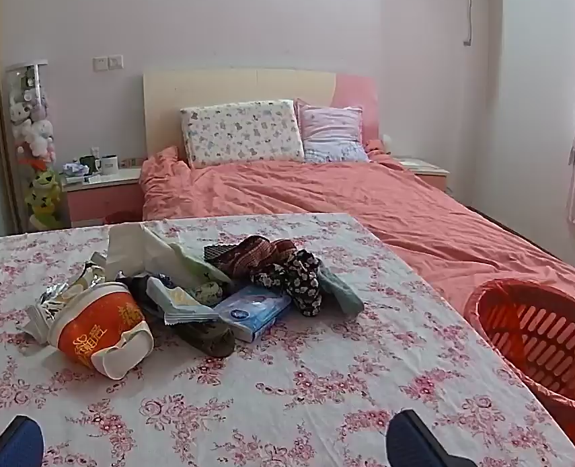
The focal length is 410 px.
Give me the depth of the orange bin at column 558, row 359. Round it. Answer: 2 feet
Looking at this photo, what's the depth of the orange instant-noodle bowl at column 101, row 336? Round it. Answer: 1 foot
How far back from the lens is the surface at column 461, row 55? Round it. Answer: 9 feet
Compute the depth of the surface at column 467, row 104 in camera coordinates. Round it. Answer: 10 feet
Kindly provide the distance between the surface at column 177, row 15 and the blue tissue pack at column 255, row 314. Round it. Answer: 8 feet
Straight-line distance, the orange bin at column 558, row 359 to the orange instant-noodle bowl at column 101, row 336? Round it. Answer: 2 feet
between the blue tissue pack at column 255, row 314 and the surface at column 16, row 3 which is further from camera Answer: the surface at column 16, row 3
